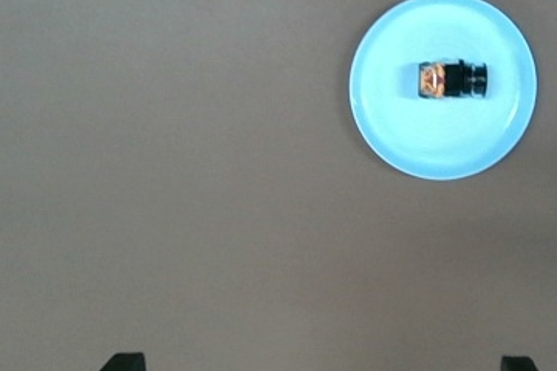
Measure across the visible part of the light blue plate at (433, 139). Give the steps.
Physical size ≈ 18.5 cm
Edge pixels: (350, 85), (536, 85)
Size in pixels = 536 - 350 = 186 px
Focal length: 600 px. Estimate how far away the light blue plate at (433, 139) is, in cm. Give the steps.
Distance = focal length * physical size / size in pixels = 600 * 18.5 / 186 = 59.7 cm
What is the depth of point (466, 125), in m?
0.617
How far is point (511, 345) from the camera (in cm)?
66.2
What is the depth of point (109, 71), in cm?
62.4
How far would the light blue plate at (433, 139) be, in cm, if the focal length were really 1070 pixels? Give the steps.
Distance = focal length * physical size / size in pixels = 1070 * 18.5 / 186 = 106.4 cm
